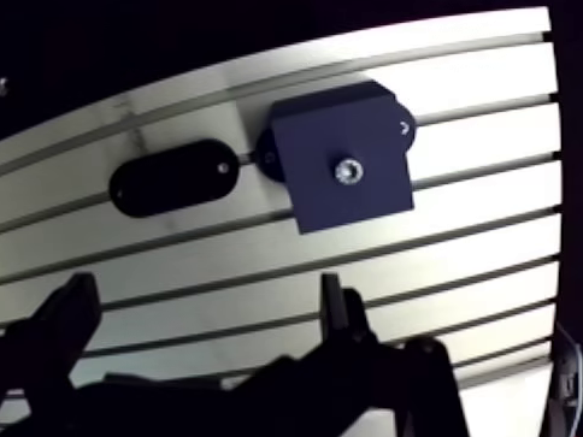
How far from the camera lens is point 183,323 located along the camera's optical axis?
1.312ft

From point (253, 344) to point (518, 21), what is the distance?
0.355 meters

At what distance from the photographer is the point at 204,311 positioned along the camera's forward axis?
39.5 cm

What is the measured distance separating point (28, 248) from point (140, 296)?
4.49 inches

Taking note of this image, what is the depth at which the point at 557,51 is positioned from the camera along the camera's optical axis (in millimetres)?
1203

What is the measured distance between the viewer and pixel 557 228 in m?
0.366

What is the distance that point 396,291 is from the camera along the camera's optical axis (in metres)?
0.388

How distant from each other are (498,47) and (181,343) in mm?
371

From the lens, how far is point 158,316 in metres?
0.396

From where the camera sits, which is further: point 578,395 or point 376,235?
point 578,395

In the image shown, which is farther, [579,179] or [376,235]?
[579,179]

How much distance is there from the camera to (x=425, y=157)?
34.1cm

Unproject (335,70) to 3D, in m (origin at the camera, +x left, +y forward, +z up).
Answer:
(-0.032, 0.320, 0.107)

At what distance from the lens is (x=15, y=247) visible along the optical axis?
367mm

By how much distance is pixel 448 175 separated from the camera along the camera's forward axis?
0.351 meters

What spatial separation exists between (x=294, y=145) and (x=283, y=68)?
3.14 inches

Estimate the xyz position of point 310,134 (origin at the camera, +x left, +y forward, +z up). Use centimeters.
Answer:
(-1.1, 26.3, 4.8)

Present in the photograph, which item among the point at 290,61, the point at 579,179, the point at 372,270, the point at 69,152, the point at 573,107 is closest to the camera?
the point at 290,61

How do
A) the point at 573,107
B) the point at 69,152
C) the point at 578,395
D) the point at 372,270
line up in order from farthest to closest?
the point at 573,107, the point at 578,395, the point at 372,270, the point at 69,152

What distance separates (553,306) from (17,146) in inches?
20.23

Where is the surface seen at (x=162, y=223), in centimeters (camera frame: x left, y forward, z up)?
(10.3, 35.9, -0.4)

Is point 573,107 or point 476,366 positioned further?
point 573,107

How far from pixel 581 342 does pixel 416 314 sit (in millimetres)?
1756
